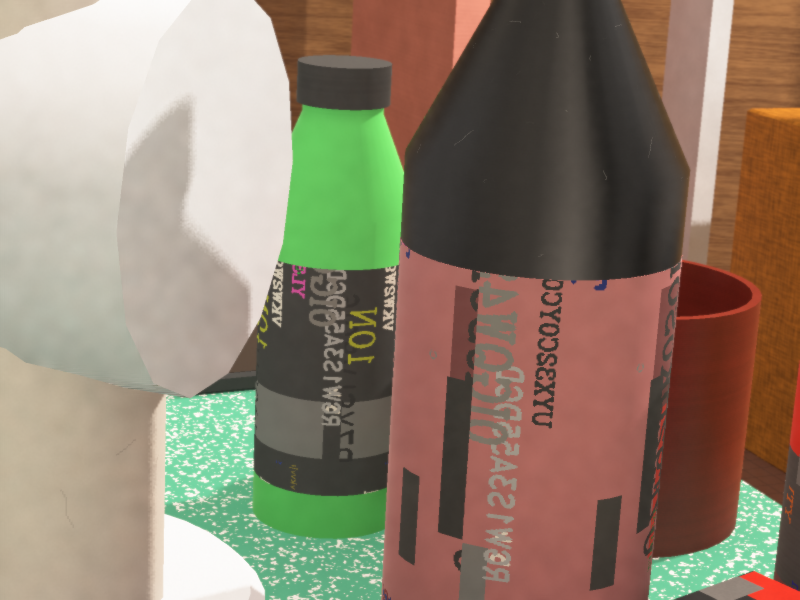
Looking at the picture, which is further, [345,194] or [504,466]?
[345,194]

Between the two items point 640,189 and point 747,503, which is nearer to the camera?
point 640,189

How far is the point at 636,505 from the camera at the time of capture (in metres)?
0.408

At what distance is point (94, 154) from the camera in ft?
1.113

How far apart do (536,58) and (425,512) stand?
0.113 metres

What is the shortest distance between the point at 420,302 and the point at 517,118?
51mm

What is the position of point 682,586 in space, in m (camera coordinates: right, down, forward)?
(0.089, 0.090, 0.527)

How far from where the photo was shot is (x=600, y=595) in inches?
16.04

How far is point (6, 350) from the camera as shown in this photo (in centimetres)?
37.1

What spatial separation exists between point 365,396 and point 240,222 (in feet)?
0.495

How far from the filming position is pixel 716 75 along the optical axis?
2.635m

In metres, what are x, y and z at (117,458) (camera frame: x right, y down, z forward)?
(-0.066, 0.037, 0.392)

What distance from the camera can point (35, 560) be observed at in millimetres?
387

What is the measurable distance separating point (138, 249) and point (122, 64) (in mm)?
38

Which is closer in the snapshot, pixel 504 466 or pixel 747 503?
pixel 504 466

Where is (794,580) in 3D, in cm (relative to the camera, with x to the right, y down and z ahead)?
(10.5, 7.5, 44.6)

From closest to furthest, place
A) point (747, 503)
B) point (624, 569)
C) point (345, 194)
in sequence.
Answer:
point (624, 569), point (345, 194), point (747, 503)

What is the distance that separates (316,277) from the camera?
52.5 centimetres

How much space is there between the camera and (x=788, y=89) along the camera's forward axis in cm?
318.9

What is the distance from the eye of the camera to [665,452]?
0.537 m

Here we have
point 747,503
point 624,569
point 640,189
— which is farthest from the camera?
point 747,503

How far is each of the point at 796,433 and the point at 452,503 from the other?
10.2cm

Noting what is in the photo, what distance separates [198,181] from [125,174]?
0.117 feet
